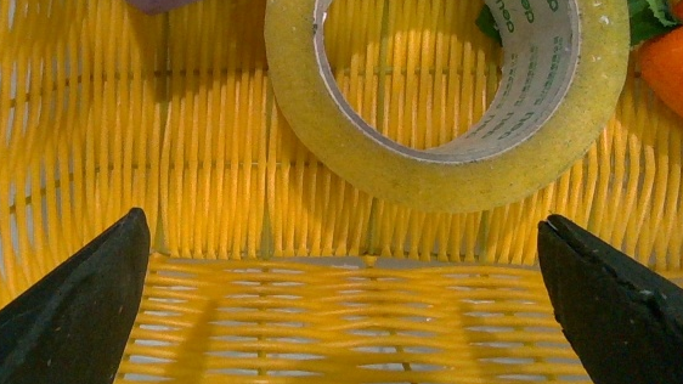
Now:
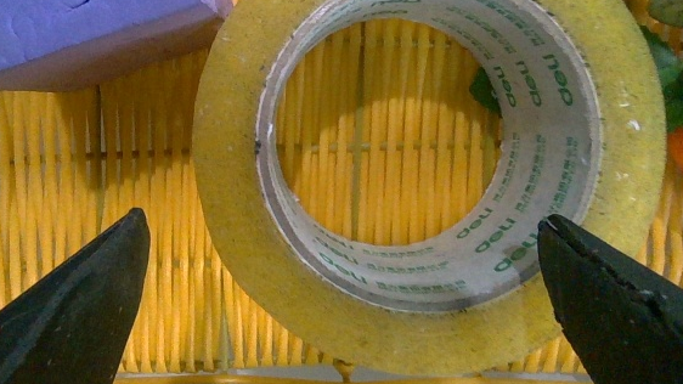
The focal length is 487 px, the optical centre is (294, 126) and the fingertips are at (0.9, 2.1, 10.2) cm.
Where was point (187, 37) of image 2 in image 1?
out of view
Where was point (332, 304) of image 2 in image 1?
[370, 152]
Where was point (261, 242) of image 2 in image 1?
[316, 102]
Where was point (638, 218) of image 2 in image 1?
[610, 92]
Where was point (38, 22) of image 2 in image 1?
out of view
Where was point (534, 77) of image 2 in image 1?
out of view
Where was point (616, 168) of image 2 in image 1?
[592, 52]
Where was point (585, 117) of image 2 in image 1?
[567, 15]
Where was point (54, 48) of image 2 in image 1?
out of view
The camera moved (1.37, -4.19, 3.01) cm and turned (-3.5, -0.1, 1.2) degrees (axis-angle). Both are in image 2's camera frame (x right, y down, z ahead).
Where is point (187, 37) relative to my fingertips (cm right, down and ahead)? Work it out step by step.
Match in image 1: out of view, so can't triangulate
Depth ≈ 12.7 cm
Right of the camera = (x − centre x) × depth ÷ focal length = (187 − 294) × 12.7 ÷ 487 = -2.8 cm
Down from the camera = (y − centre y) × depth ÷ focal length = (37 − 126) × 12.7 ÷ 487 = -2.3 cm
From the fingertips = (right, down, depth) − fingertips = (-2.8, -2.3, 12.7) − (0.9, 2.1, 10.2) = (-3.7, -4.4, 2.5) cm
Between the fingers? no
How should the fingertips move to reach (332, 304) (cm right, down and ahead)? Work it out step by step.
Match in image 1: (370, 152)
Lens distortion: small
With the camera's turn undone = (370, 152) rotated by (3.5, 0.1, -1.2) degrees = (371, 121)
Disparity in y = 121 − 304 = -183 px
Pixels from centre = 121 − 126 = -5 px
Depth = (focal length × move down − pixels from centre × move ahead) ÷ disparity = (487 × (-4.19) − (-5) × 3.01) ÷ (-183) = (-2040.53 − (-15.05)) ÷ (-183) = -2025.48 ÷ (-183) = 11.1 cm
Right of the camera = (x − centre x) × depth ÷ focal length = (332 − 294) × 11.1 ÷ 487 = 0.9 cm
Down from the camera = (y − centre y) × depth ÷ focal length = (304 − 126) × 11.1 ÷ 487 = 4.1 cm
From the fingertips = (right, down, depth) − fingertips = (0.9, 4.1, 11.1) − (0.9, 2.1, 10.2) = (0.0, 2.0, 0.9) cm
Between the fingers? no
